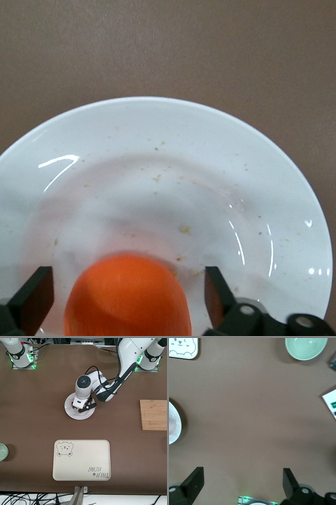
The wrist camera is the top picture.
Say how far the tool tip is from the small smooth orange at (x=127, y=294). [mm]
24 millimetres
